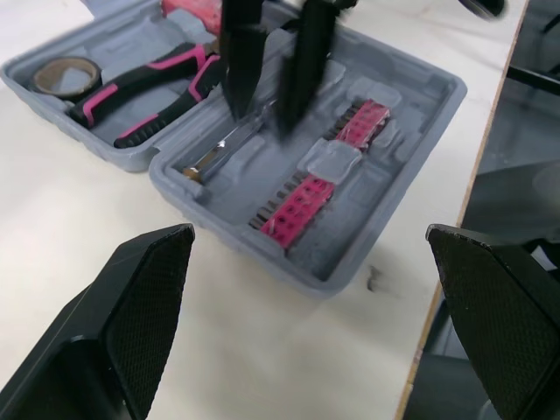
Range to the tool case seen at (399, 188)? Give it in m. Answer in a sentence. The range from the camera to the tool case seen at (399, 188) is 0.191 meters.
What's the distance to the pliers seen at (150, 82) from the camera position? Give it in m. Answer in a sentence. The camera is separated from the pliers seen at (150, 82) by 0.228 meters.
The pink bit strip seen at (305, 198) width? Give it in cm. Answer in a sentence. The true width of the pink bit strip seen at (305, 198) is 1.7 centimeters.
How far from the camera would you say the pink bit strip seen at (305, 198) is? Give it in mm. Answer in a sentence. The pink bit strip seen at (305, 198) is at a depth of 182 millimeters.
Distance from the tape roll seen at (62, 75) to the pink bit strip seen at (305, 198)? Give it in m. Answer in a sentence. From the pink bit strip seen at (305, 198) to the tape roll seen at (62, 75) it is 0.183 meters.
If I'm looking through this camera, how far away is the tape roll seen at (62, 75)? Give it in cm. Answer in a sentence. The tape roll seen at (62, 75) appears at a camera distance of 22.7 centimeters.
